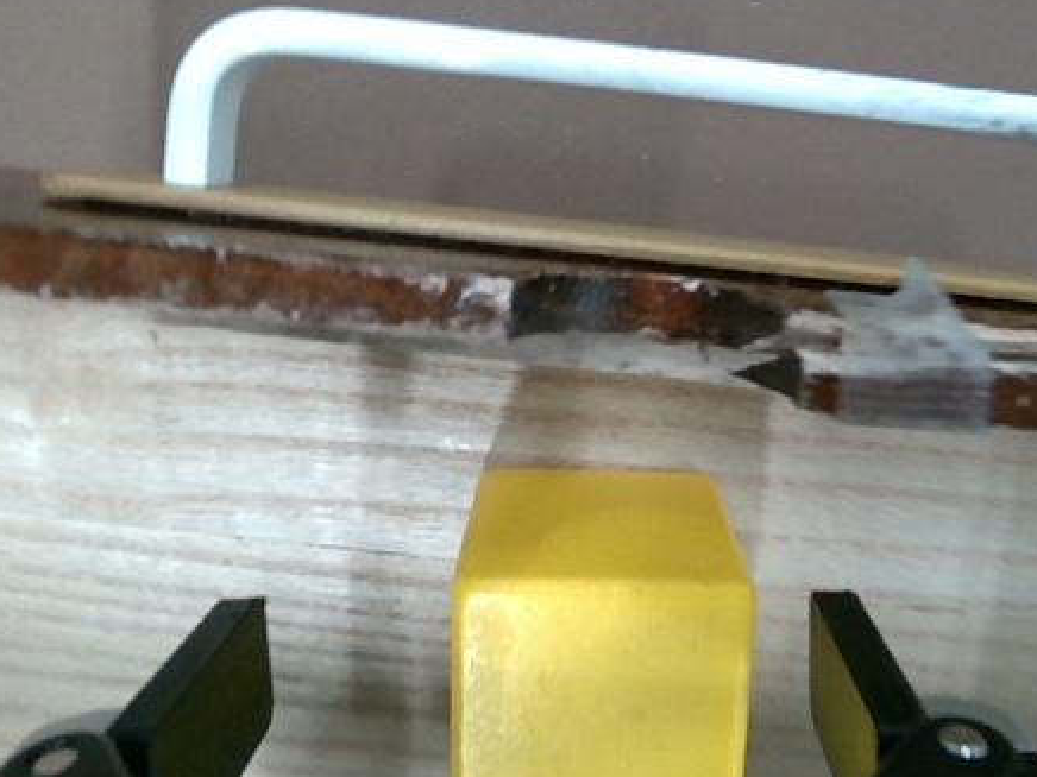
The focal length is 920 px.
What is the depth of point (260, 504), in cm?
19.2
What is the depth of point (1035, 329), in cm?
13.0
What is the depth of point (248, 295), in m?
0.12
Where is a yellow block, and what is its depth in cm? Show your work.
Pixel: (600, 685)
Opposite edges: (450, 654), (752, 654)
Apparent size = 752 - 450 = 302 px
Actual size ≈ 4.9 cm
Depth = focal length × actual size / apparent size = 920 × 4.9 / 302 = 14.9 cm
